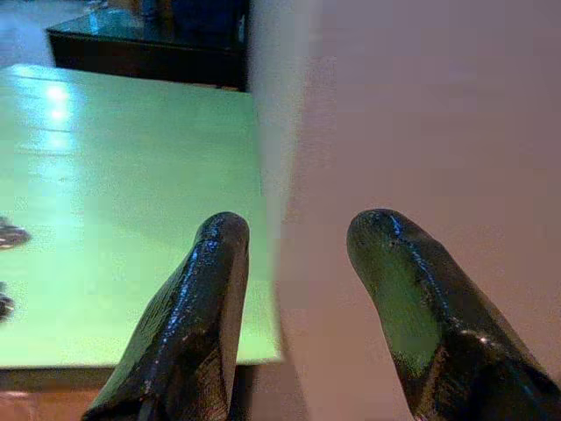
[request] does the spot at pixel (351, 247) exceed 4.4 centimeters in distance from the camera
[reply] yes
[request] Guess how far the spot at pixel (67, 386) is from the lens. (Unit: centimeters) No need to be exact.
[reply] about 26 centimeters
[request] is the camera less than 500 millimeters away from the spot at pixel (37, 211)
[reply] yes
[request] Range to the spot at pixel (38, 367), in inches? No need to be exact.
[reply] about 10 inches
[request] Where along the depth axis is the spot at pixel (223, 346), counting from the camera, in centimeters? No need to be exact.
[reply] about 6 centimeters
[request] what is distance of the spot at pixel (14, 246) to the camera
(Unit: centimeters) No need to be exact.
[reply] about 33 centimeters
